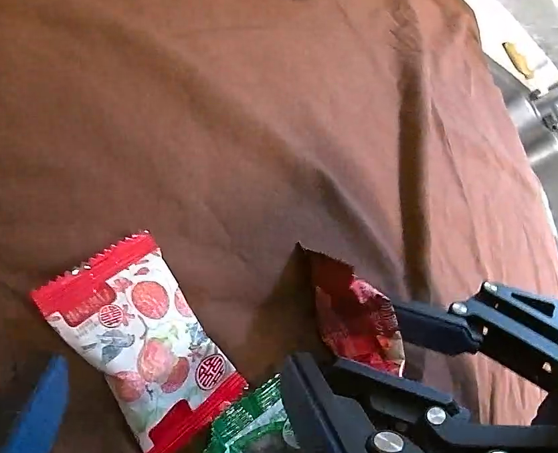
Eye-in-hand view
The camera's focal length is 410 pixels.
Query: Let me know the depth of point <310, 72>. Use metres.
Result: 0.258 m from the camera.
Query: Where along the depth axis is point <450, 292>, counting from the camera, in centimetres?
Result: Roughly 27.5 cm.
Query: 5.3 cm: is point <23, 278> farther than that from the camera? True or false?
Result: true
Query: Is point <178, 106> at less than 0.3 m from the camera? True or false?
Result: true
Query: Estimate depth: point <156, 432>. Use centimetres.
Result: It's about 13.0 cm away.
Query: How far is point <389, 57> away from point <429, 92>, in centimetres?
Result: Roughly 4.8 cm in a straight line.
